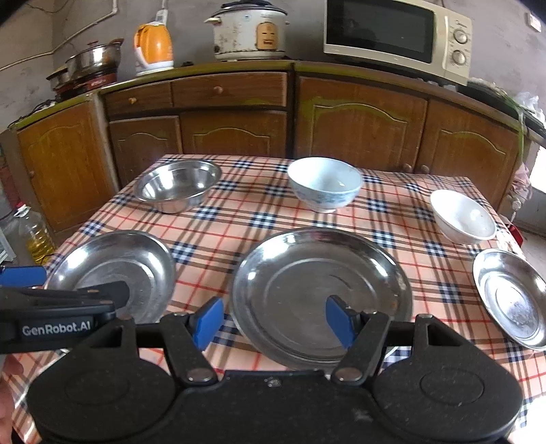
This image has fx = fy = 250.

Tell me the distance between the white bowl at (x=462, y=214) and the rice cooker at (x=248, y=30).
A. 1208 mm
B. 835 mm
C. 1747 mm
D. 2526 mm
B. 835 mm

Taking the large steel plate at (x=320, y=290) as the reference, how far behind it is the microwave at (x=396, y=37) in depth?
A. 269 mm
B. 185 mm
B. 185 mm

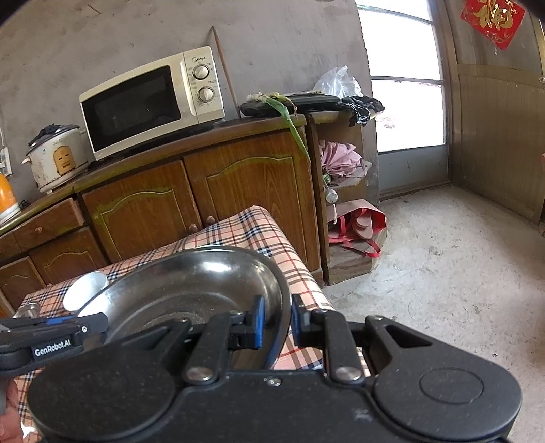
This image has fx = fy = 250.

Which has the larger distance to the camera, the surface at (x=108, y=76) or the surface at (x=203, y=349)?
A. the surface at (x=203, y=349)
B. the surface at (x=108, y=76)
B. the surface at (x=108, y=76)

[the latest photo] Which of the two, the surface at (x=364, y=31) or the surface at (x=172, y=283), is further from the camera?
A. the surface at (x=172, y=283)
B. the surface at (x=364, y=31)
B. the surface at (x=364, y=31)

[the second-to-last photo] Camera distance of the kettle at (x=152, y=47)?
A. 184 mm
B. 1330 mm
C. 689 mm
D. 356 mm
C. 689 mm

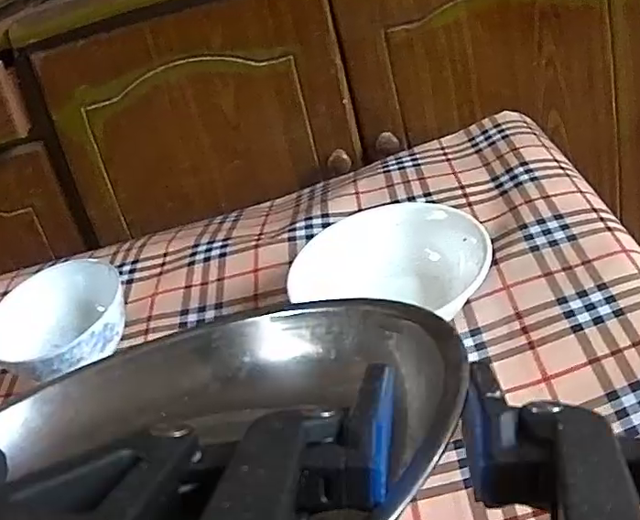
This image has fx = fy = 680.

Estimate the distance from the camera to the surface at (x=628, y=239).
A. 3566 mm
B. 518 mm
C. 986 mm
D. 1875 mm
B. 518 mm

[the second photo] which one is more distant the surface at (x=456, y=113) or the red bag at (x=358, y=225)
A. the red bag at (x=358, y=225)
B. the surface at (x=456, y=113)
B. the surface at (x=456, y=113)

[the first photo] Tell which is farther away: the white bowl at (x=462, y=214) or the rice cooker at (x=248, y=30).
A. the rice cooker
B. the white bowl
A. the rice cooker

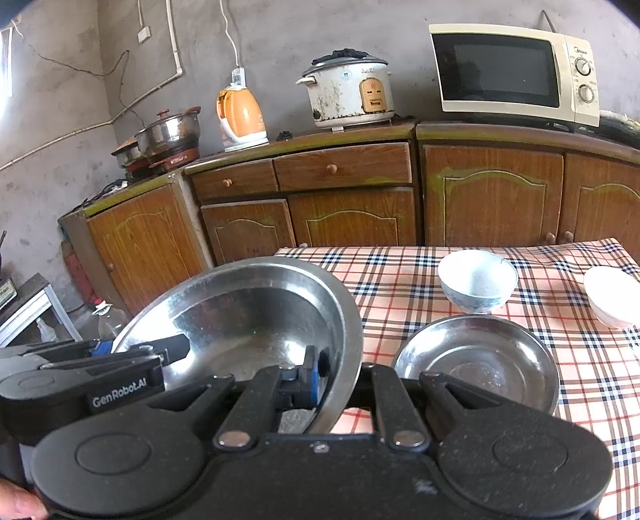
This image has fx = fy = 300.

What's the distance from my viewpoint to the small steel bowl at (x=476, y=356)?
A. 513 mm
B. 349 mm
B. 349 mm

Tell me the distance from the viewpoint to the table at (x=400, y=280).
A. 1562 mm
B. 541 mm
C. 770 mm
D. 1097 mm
B. 541 mm

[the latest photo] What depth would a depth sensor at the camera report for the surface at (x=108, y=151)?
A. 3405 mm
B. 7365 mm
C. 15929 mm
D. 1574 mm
D. 1574 mm

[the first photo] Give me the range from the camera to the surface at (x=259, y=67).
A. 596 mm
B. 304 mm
A. 596 mm

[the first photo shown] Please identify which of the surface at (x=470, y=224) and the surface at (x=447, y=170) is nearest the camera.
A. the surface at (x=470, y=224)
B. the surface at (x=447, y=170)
A. the surface at (x=470, y=224)

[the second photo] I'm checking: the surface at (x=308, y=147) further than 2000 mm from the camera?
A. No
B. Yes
A. No

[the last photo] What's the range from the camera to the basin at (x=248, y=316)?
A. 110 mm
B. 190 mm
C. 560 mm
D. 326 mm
B. 190 mm

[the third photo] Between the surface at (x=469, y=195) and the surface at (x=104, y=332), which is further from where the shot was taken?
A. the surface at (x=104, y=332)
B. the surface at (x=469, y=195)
B. the surface at (x=469, y=195)

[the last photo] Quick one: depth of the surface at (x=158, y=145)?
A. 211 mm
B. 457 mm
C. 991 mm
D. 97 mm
C. 991 mm

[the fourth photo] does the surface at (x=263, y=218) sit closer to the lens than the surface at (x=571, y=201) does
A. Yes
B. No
B. No

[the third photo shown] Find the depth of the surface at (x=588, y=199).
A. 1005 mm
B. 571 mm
B. 571 mm

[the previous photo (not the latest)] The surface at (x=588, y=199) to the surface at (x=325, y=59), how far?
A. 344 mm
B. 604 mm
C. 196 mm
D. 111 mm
A. 344 mm

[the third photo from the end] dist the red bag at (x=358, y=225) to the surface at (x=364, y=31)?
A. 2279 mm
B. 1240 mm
B. 1240 mm

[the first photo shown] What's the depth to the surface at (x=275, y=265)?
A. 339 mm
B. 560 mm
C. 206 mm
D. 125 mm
A. 339 mm

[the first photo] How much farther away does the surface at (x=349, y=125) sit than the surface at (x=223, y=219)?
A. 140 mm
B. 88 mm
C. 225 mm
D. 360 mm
C. 225 mm

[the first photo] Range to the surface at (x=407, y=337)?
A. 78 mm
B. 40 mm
A. 78 mm

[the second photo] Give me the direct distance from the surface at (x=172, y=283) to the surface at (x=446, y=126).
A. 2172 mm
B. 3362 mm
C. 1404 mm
A. 2172 mm

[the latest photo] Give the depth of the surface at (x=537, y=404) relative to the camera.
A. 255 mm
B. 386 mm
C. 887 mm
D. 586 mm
A. 255 mm

